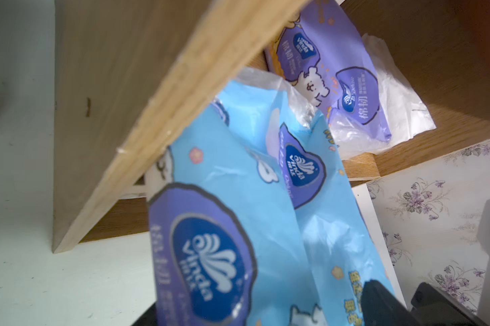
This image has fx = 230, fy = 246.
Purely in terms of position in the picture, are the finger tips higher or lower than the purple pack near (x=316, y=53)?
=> lower
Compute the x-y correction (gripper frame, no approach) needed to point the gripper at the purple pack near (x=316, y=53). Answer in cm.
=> 2.8 right, 8.2 up
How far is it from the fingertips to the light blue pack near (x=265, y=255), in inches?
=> 1.3
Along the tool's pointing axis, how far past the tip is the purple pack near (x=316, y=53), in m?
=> 0.121
